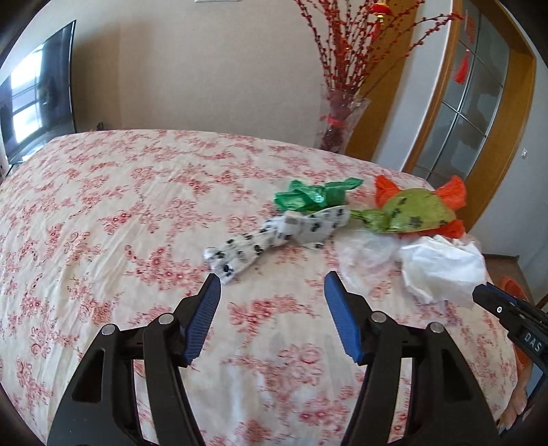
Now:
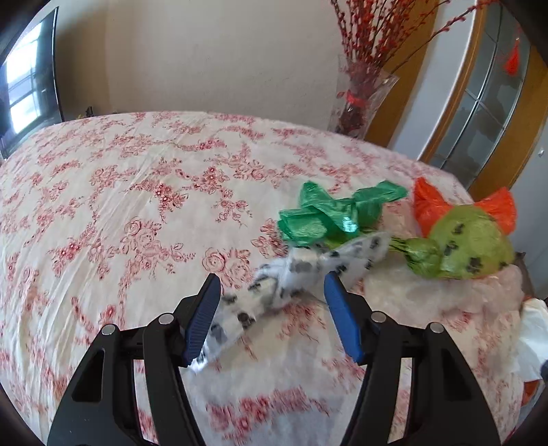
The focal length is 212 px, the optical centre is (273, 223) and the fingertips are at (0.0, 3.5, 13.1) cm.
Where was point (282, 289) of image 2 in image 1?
[279, 233]
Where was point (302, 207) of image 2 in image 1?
[290, 191]
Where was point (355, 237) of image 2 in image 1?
[325, 208]
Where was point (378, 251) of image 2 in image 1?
[343, 218]
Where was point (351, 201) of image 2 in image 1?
[322, 187]
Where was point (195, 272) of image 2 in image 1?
[222, 227]
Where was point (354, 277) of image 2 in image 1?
[326, 232]
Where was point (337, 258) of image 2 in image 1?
[314, 218]
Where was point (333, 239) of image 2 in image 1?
[311, 210]
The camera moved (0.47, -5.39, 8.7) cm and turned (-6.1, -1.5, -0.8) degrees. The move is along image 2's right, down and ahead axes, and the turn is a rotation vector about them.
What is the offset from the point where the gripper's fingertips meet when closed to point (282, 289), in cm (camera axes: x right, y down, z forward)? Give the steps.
Same point in image 1: (279, 233)
Lens distortion: small
Without the rotation = (279, 233) rotated by (6.1, 1.5, 0.8) degrees = (285, 211)
Shift in y = 211 - 289 = -78 px
Pixels from centre = 211 - 223 = -12 px
Depth = (focal length · move down - pixels from centre · move ahead) / shift = (212 · (-5.39) - (-12) · 8.7) / (-78) = (-1142.68 - (-104.4)) / (-78) = -1038.28 / (-78) = 13.3 cm
Right of the camera ≈ 0.6 cm
Down from the camera ≈ 4.3 cm
Offset = (right, down, depth) - fingertips = (0.6, 4.3, 13.3) - (0.0, 3.5, 13.1) = (0.6, 0.8, 0.2) cm
Would the fingertips close on that exact spot? yes
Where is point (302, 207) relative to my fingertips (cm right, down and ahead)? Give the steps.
Same point in image 1: (290, 191)
Lens distortion: small
Without the rotation = (290, 191) rotated by (6.1, 1.5, 0.8) degrees = (297, 168)
Shift in y = 168 - 207 = -39 px
Pixels from centre = 168 - 223 = -55 px
Depth = (focal length · move down - pixels from centre · move ahead) / shift = (212 · (-5.39) - (-55) · 8.7) / (-39) = (-1142.68 - (-478.5)) / (-39) = -664.18 / (-39) = 17.0 cm
Right of the camera = (x - centre x) · depth / focal length = (302 - 273) · 17.0 / 212 = 2.3 cm
Down from the camera = (y - centre y) · depth / focal length = (207 - 223) · 17.0 / 212 = -1.3 cm
Offset = (right, down, depth) - fingertips = (2.3, -1.3, 17.0) - (0.0, 3.5, 13.1) = (2.3, -4.8, 3.9) cm
Would the fingertips close on that exact spot? no
